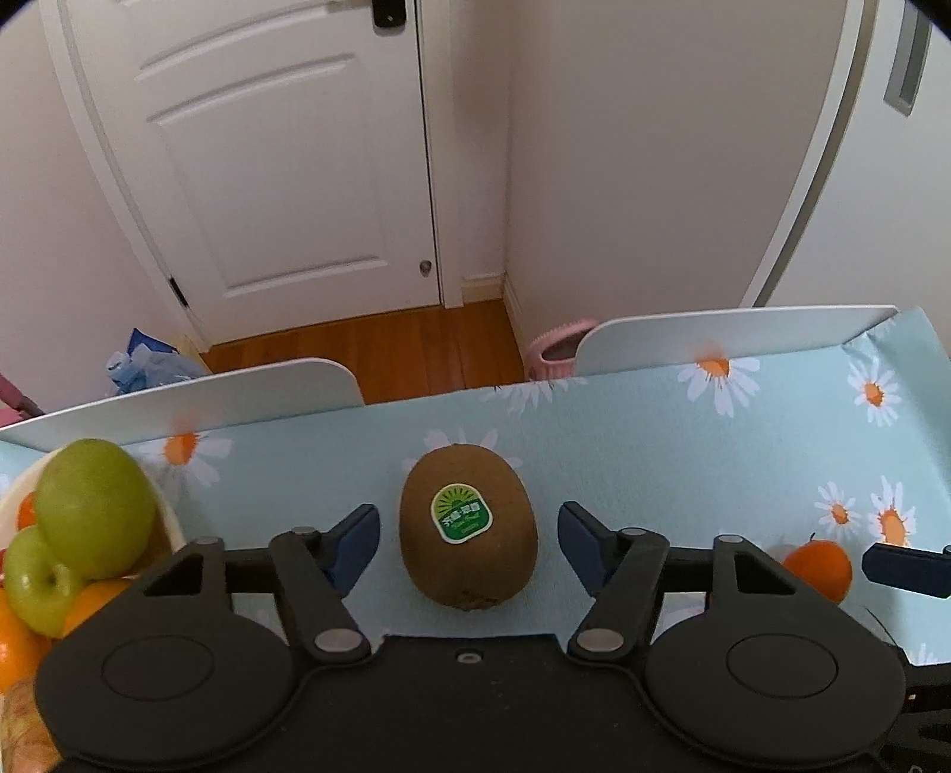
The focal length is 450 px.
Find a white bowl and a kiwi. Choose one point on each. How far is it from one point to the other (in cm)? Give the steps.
White bowl: at (170, 521), depth ≈ 14.4 cm
Kiwi: at (468, 527), depth ≈ 14.3 cm
Difference across the image ≈ 11.9 cm
Depth difference = 14.4 − 14.3 = 0.1 cm
Distance = √(difference across the image² + depth difference²) = √(11.9² + 0.1²) = 11.9 cm
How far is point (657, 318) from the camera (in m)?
0.196
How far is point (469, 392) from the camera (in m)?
0.214
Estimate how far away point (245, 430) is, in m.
0.203
